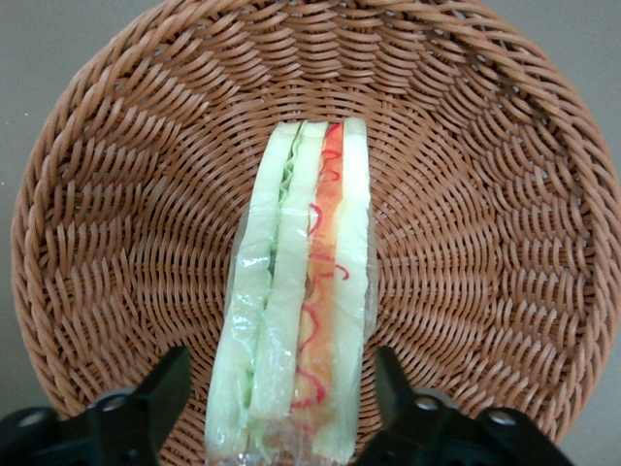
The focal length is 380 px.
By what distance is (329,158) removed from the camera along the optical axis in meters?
0.163

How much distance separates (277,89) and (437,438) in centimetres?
17.7

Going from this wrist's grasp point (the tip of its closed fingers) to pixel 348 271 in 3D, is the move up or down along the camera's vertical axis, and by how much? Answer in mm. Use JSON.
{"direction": "up", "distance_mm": 40}

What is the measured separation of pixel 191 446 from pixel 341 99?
217mm

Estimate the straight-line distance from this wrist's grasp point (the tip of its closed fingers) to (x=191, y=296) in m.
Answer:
0.086

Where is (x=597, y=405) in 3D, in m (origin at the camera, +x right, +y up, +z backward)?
(0.193, -0.114, -0.255)

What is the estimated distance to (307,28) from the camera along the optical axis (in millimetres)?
171

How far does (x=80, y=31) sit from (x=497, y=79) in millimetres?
221

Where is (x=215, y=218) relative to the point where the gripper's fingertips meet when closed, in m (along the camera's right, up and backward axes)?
(-0.043, 0.063, -0.051)

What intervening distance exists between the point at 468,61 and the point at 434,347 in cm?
15.7

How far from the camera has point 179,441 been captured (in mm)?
220

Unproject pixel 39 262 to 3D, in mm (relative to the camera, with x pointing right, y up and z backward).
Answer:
(-132, -12, -180)

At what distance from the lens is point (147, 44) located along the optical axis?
0.516 feet

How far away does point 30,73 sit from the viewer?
0.698 ft

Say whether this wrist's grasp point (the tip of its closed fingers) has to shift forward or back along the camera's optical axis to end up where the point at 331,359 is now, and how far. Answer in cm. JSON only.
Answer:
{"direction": "back", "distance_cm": 4.2}

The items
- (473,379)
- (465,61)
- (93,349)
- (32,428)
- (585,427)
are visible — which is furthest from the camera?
(585,427)

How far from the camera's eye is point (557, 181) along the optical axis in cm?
17.8

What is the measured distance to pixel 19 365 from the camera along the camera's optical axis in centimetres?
24.3

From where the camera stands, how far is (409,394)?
116 millimetres

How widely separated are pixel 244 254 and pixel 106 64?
0.345 ft

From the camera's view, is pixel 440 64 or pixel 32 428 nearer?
pixel 32 428

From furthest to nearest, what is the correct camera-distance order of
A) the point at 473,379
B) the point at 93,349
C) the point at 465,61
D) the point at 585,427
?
1. the point at 585,427
2. the point at 473,379
3. the point at 93,349
4. the point at 465,61

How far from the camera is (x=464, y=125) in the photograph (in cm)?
19.9

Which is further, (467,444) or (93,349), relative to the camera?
(93,349)

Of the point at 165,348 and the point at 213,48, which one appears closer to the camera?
the point at 213,48

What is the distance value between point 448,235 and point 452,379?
0.091m

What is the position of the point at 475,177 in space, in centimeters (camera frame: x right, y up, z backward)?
(9.2, 3.5, -21.3)
